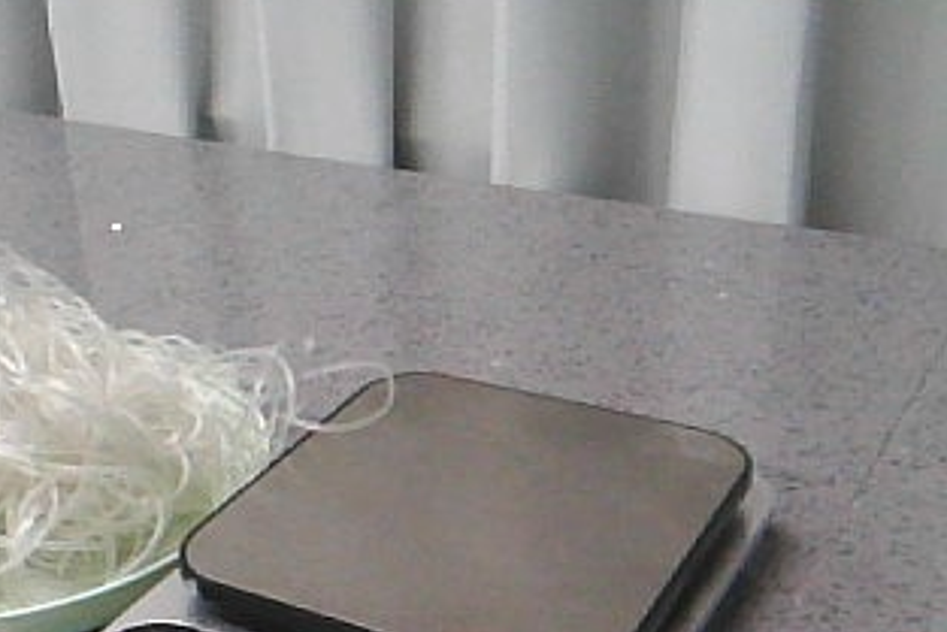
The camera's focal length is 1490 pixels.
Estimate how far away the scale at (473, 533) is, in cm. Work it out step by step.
Physical span ~ 18.4 cm
Opposite edges: (149, 590), (758, 540)
Apparent span = sqrt((758 - 149)**2 + (590 - 540)**2) = 611 px
Depth = focal length * physical span / apparent span = 1490 * 18.4 / 611 = 44.9 cm
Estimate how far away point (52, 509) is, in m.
0.45
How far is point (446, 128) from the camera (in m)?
0.84
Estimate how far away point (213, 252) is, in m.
0.74
